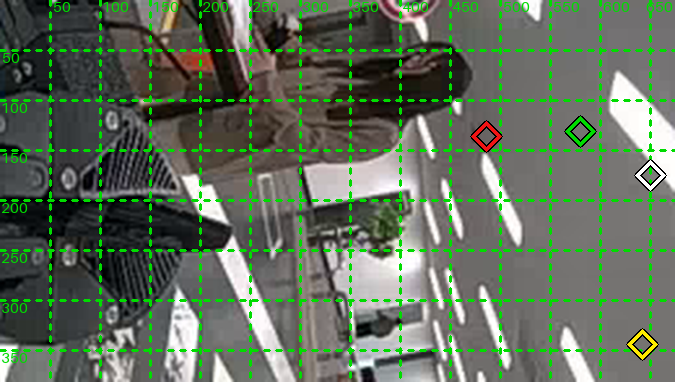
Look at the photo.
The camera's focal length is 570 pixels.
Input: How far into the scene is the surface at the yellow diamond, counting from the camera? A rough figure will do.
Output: It's roughly 339 centimeters from the lens.
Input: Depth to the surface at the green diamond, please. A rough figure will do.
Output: Depth: 391 centimeters.
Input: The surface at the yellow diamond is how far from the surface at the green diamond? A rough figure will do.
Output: They're about 148 centimeters apart.
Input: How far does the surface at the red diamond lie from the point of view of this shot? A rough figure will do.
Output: It's 645 centimeters away.
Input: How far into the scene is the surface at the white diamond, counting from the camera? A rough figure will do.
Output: It's roughly 301 centimeters from the lens.
